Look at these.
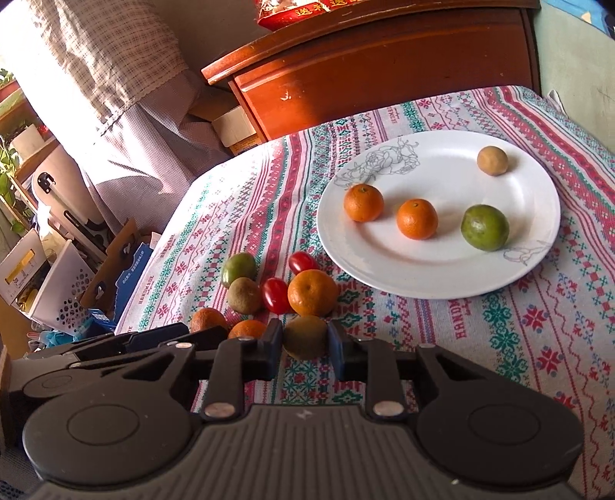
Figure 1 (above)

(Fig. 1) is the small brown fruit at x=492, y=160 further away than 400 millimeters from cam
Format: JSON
{"estimate": false}
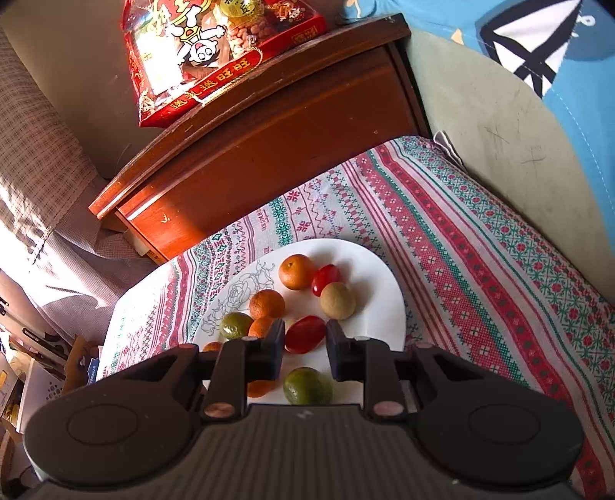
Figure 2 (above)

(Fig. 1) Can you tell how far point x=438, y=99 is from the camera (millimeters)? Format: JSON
{"estimate_mm": 308}
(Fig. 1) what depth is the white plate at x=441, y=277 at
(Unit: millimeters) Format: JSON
{"estimate_mm": 159}
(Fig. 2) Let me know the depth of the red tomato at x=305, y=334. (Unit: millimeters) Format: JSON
{"estimate_mm": 203}
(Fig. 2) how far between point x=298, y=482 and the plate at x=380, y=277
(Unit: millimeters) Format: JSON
{"estimate_mm": 189}
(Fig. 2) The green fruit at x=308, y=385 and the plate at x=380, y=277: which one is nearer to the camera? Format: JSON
{"estimate": "green fruit"}
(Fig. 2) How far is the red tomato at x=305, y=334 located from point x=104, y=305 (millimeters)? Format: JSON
{"estimate_mm": 585}
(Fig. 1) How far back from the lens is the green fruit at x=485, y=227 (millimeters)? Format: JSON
{"estimate_mm": 148}
